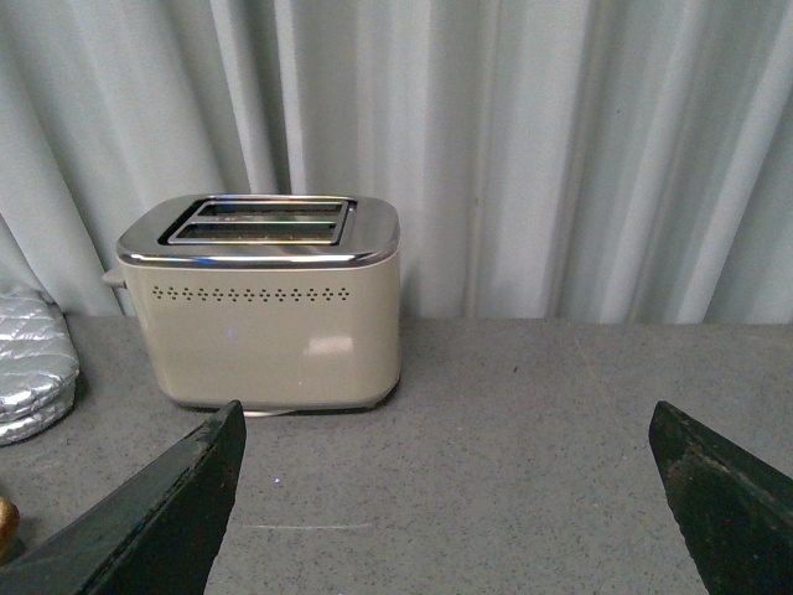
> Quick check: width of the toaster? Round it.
The breadth of the toaster is about 24cm.
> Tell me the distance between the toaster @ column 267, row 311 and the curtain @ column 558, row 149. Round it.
The curtain lies at a distance from the toaster of about 36cm.
